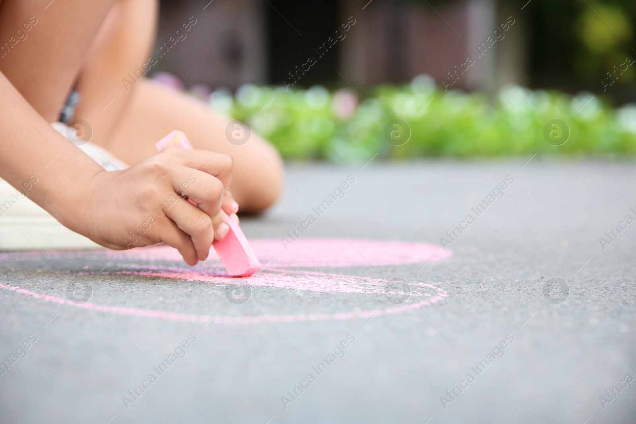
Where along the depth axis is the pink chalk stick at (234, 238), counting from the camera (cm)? 58.8 centimeters
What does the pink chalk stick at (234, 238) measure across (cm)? 1.9 centimeters
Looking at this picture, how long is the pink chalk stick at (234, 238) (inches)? 3.9 inches
